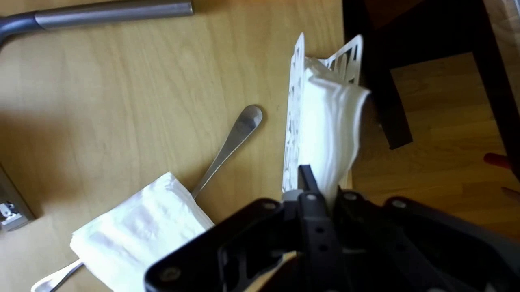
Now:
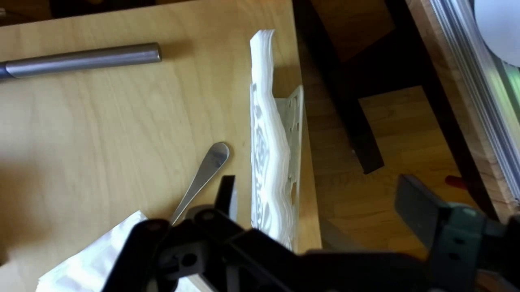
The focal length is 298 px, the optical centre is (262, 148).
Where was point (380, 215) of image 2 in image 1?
[402, 192]
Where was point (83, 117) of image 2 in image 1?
[113, 73]
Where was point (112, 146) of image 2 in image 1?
[142, 105]
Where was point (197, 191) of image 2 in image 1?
[228, 155]
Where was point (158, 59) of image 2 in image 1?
[191, 12]
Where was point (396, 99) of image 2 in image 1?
[430, 71]
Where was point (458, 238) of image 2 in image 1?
on the gripper
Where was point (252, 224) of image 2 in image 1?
[282, 191]
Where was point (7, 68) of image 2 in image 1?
[36, 18]
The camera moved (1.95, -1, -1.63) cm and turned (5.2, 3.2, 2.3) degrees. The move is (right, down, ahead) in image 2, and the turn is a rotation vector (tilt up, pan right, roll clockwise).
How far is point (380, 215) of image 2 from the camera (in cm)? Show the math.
Same point in image 1: (402, 192)
Lens distortion: small
Without the rotation = (402, 192) rotated by (-5.2, -3.2, -2.3) degrees = (386, 213)
Shift in x = 386 - 380 = 6 px, too small to triangulate
Depth by eye ≈ 117.8 cm
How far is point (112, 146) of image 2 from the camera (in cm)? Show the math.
Same point in image 1: (142, 105)
Lens distortion: small
Without the rotation = (142, 105) rotated by (-5.2, -3.2, -2.3) degrees = (122, 137)
Shift in x = 122 - 112 = 10 px
Pixels from centre = 122 - 262 = -140 px
Depth = (focal length × move right - pixels from centre × move ahead) / shift = (298 × 1.95 - (-140) × (-1.63)) / 10 = (581.1 - 228.2) / 10 = 352.9 / 10 = 35.3 cm
